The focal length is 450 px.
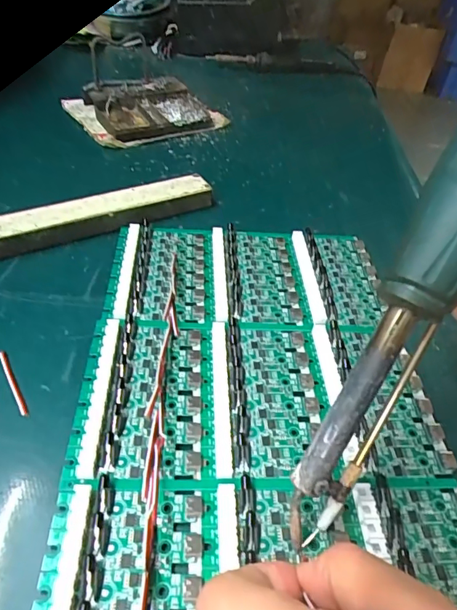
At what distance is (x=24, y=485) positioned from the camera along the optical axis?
20.5cm

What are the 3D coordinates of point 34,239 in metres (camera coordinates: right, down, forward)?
(-0.136, -0.046, 0.316)

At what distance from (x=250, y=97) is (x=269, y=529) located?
52.0 cm

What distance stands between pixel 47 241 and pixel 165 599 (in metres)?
0.240

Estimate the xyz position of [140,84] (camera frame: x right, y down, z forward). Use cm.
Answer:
(-9.7, -24.3, 49.7)

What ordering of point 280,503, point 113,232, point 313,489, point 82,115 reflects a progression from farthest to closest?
point 82,115 > point 113,232 > point 280,503 > point 313,489

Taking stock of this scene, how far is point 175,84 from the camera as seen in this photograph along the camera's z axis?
1.685 feet

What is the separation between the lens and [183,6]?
620 mm

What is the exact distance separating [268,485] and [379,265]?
0.641ft

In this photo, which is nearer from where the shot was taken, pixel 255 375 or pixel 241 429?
pixel 241 429

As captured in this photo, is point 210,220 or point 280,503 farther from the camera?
point 210,220

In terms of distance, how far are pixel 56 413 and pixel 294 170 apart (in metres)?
0.325

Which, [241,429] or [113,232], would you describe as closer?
[241,429]

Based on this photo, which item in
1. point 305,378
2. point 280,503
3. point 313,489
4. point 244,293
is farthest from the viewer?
point 244,293

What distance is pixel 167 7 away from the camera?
2.188 feet

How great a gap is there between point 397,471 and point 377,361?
0.255 ft

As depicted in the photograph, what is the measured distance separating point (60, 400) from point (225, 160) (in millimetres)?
295

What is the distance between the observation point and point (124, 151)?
43.9 cm

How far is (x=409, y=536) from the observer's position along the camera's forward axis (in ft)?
0.655

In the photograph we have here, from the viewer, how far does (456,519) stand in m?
0.207

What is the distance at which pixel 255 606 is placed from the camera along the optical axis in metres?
0.124

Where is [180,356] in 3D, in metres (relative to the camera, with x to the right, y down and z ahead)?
(-0.028, 0.030, 0.261)

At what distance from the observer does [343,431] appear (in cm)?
17.7
